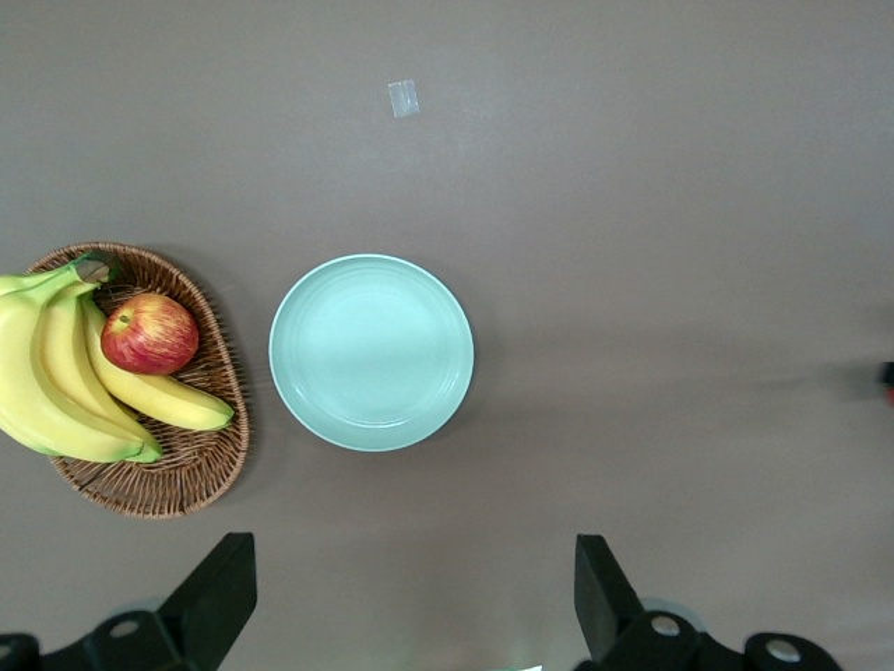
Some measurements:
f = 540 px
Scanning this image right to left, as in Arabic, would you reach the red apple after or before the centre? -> after
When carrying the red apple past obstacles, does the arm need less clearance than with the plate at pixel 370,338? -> yes
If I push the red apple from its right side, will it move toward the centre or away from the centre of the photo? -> away from the centre
